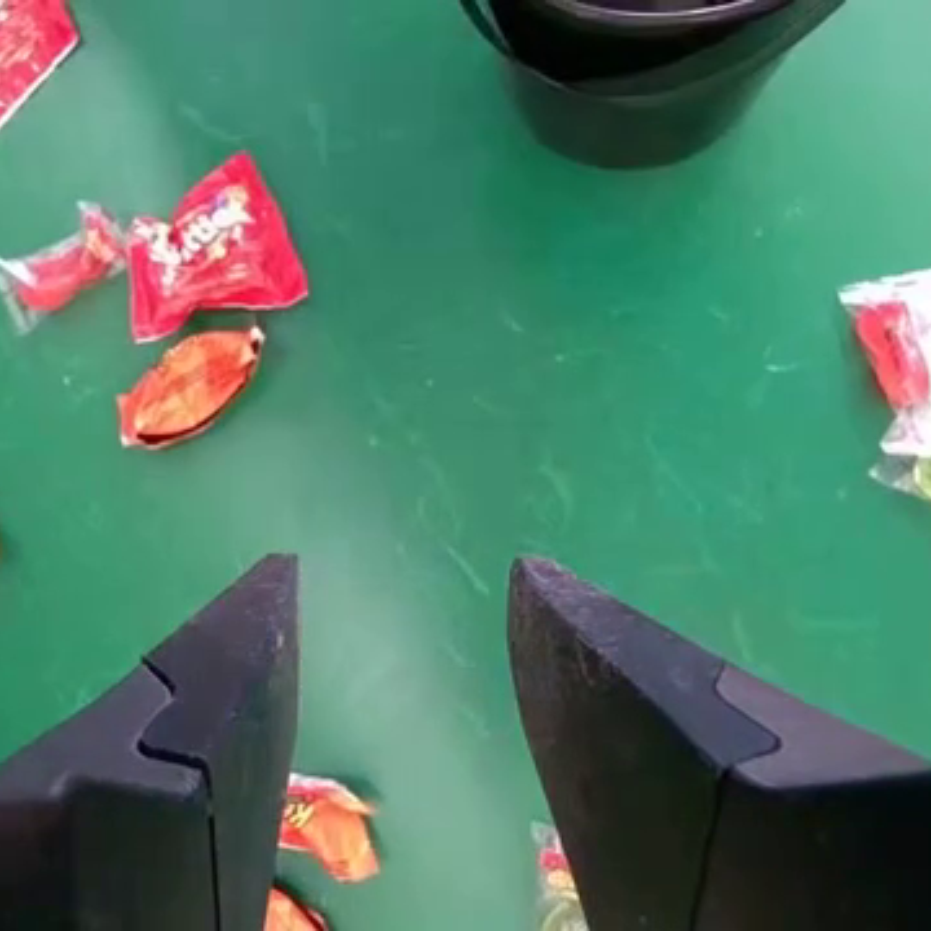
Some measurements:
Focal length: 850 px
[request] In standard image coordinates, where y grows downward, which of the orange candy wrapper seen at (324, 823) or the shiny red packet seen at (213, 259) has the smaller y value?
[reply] The shiny red packet.
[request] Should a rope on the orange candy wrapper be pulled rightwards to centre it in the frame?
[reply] Yes.
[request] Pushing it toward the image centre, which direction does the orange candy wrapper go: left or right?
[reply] Right.
